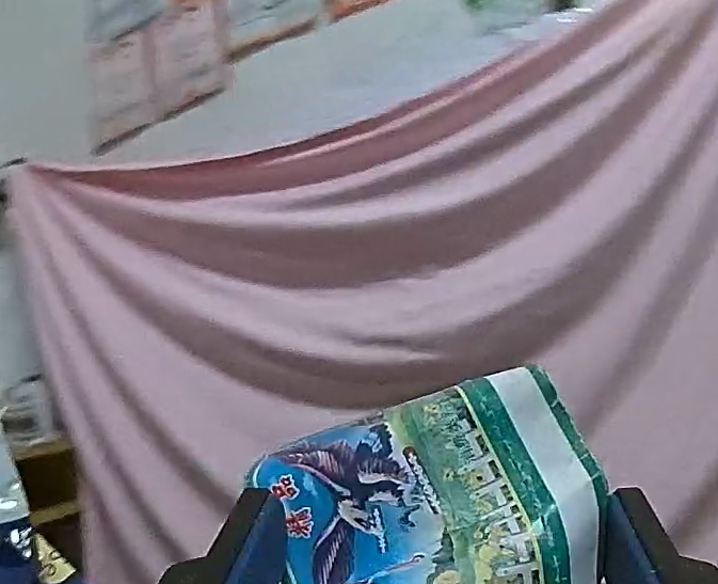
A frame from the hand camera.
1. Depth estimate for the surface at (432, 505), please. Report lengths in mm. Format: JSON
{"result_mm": 123}
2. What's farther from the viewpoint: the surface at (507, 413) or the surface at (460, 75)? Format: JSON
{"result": "surface at (460, 75)"}
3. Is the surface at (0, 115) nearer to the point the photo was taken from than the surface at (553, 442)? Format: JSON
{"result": false}
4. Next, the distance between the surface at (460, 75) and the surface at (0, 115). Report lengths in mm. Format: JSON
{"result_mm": 1301}
